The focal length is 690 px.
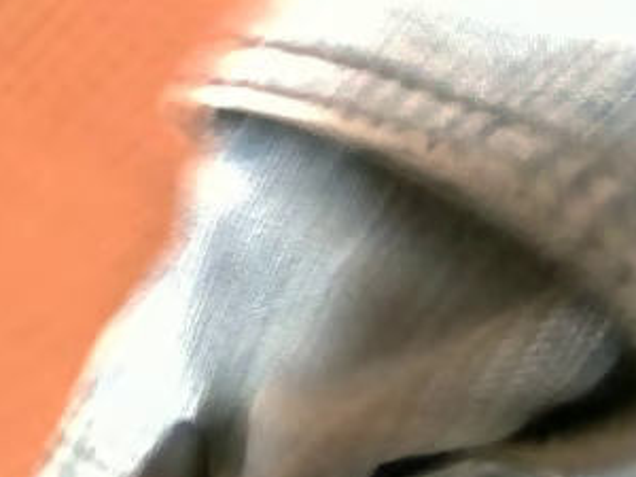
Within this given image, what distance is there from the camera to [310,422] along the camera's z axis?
98 mm

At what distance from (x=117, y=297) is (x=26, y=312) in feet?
0.090

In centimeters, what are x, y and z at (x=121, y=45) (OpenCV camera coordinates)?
(-4.9, -4.8, 16.5)

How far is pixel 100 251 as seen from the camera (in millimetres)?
166

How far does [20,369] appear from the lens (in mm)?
172

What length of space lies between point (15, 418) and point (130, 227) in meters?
0.059

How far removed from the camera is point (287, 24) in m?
0.150

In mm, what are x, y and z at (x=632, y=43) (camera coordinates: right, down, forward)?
(59, -37, 133)

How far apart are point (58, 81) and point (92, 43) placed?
0.013 m

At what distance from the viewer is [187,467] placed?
7.9cm

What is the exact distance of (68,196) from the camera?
0.169 metres

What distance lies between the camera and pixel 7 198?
174 mm

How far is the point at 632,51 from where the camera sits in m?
0.133

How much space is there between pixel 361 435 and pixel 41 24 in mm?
135

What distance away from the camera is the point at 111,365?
163mm

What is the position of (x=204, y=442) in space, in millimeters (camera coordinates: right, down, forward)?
(-15, 26, 90)

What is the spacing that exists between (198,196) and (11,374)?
0.071 metres
